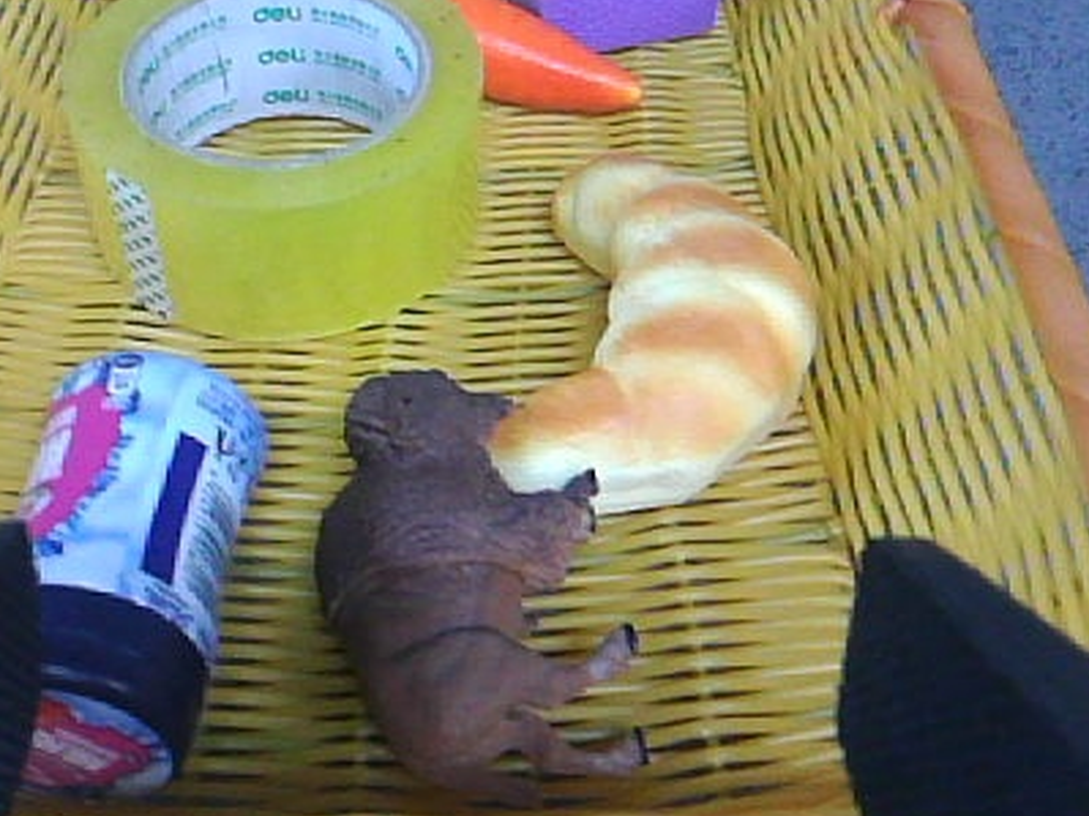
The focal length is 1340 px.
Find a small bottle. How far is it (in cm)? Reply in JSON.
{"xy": [156, 446], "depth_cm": 26.8}
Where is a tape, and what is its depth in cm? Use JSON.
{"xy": [271, 105], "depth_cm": 40.9}
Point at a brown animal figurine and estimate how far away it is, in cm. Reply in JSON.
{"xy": [429, 547], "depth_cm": 27.2}
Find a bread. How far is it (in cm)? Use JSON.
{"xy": [708, 345], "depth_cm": 29.9}
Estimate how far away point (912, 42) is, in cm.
34.9
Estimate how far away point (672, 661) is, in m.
0.281
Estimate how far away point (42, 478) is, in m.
0.267
